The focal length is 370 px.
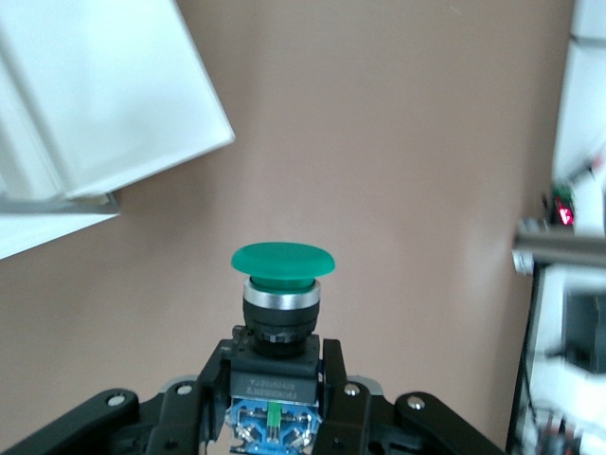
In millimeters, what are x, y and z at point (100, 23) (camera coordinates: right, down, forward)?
(-214, -215, 380)

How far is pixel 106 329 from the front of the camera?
0.47m

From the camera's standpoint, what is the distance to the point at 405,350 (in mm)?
537

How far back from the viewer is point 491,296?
0.55m

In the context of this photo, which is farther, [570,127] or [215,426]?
[570,127]

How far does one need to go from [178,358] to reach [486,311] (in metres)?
0.45

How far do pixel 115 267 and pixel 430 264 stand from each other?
1.416ft

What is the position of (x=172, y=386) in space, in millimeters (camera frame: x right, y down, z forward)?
(-43, 52, 119)

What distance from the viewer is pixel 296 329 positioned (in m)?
0.13

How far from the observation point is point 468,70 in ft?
1.74

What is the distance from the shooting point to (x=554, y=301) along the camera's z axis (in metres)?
0.53

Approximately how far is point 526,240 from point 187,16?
21.87 inches

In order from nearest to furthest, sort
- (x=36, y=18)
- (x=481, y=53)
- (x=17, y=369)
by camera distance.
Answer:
(x=36, y=18) → (x=17, y=369) → (x=481, y=53)

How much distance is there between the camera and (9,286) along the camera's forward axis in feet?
1.47

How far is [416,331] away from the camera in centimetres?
53.8

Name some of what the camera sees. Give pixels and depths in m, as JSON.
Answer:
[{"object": "green cap", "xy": [282, 261], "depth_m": 0.130}]

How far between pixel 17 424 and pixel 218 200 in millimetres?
376

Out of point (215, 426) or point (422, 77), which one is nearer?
point (215, 426)
